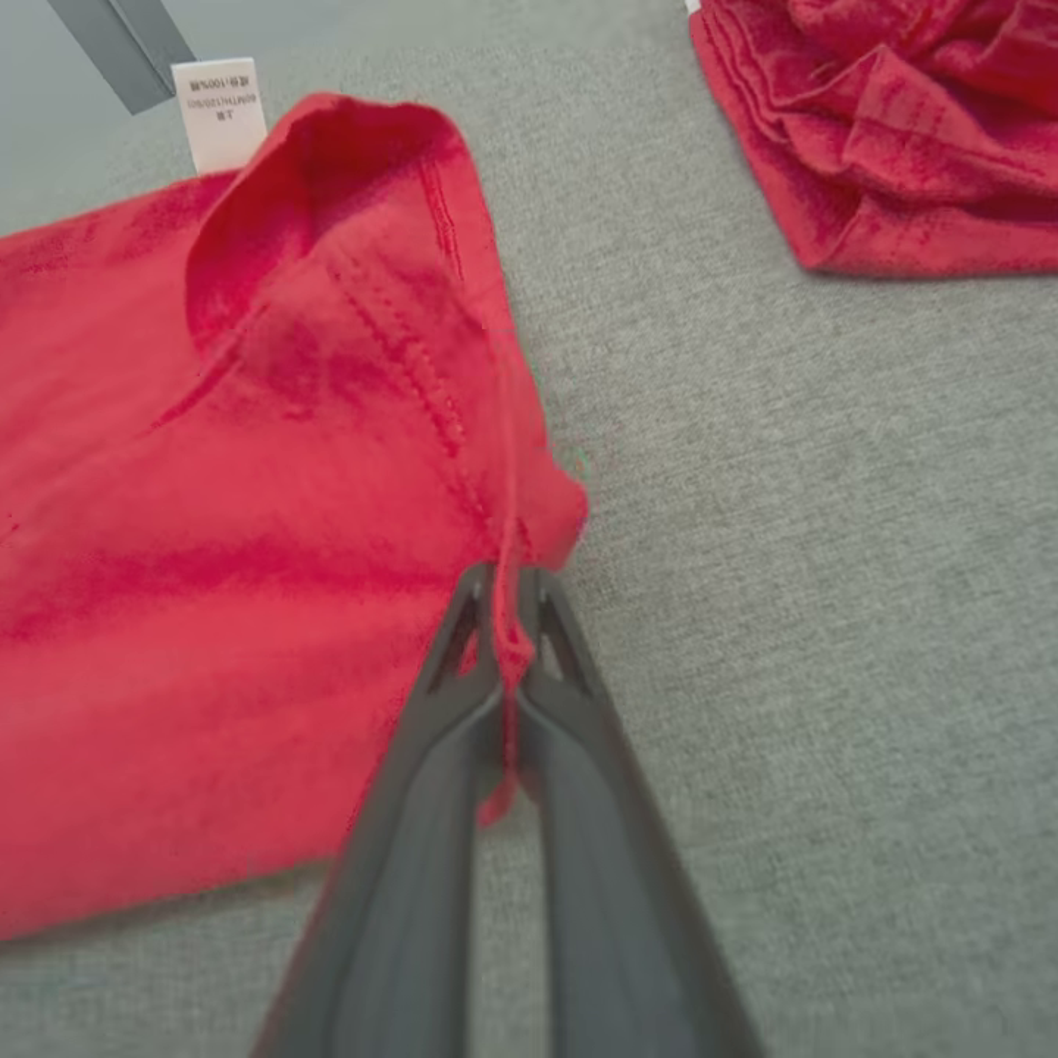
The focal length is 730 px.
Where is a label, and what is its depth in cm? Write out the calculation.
Position in the image: (218, 109)
Edges: (184, 120), (261, 105)
Size in pixels = √((261 - 184)² + (120 - 105)²) = 78 px
True size ≈ 2.4 cm
Distance from the camera = focal length × true size / size in pixels = 730 × 2.4 / 78 = 22.5 cm
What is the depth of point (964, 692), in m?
0.124
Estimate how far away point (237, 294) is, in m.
0.206
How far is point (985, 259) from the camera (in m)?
0.154
